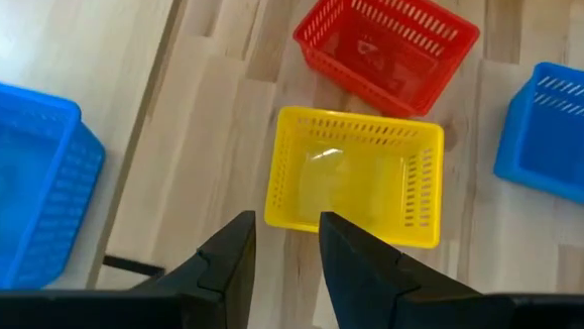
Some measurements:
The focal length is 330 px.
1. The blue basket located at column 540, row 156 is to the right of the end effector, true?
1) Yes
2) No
1
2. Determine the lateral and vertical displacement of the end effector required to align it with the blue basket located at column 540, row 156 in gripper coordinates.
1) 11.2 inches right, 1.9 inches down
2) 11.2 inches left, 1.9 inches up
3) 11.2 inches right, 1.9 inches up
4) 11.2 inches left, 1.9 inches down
1
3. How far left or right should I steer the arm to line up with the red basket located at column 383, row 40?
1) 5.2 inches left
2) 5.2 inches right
2
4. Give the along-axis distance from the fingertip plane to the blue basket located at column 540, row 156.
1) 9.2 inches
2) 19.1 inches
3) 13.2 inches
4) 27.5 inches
1
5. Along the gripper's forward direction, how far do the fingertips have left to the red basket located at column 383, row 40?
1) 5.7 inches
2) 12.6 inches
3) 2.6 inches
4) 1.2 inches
2
